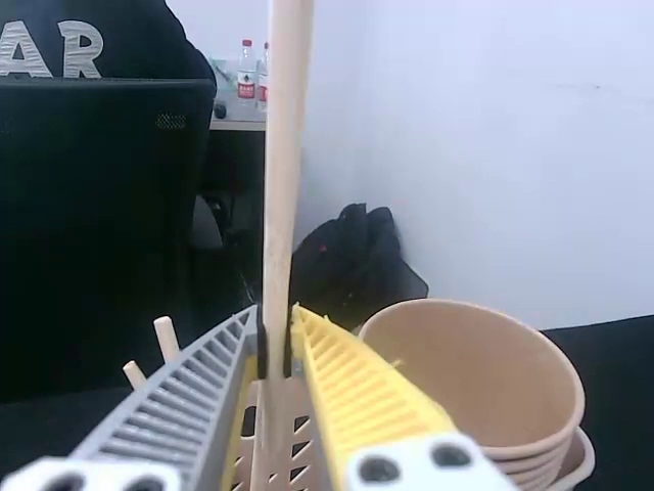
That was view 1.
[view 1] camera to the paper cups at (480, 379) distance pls 0.197m
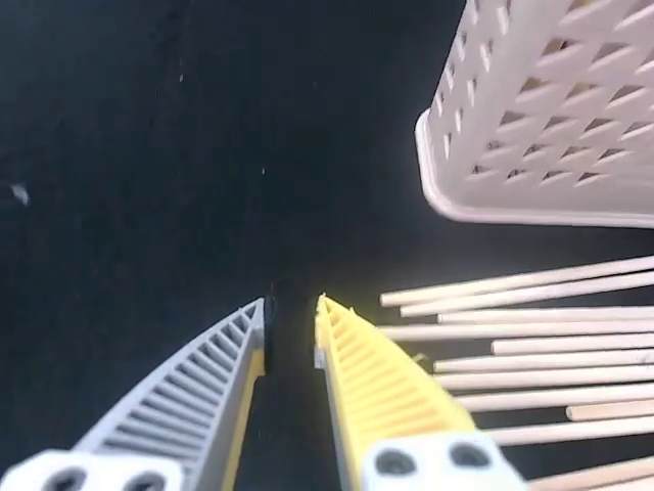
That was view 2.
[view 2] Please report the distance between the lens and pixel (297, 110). 0.245m
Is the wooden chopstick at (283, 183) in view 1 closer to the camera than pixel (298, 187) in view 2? yes
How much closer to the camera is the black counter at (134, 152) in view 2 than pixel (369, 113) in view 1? 0.988m
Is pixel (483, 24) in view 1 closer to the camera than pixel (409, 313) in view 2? no
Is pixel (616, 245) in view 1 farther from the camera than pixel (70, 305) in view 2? yes
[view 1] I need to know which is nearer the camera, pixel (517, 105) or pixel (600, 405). pixel (600, 405)
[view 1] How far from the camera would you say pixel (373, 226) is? 1.220m
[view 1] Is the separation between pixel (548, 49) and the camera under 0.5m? no
